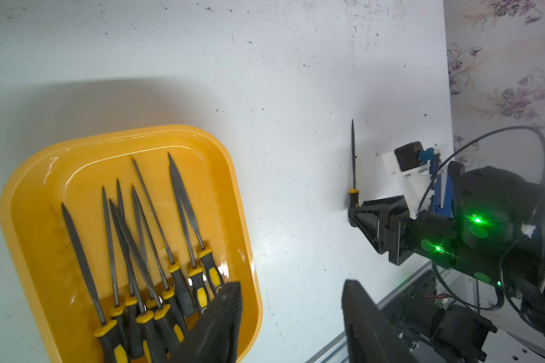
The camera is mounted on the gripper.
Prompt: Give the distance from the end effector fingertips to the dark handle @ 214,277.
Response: 0.225 meters

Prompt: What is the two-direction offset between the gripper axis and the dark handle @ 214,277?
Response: 0.097 meters to the left, 0.157 meters down

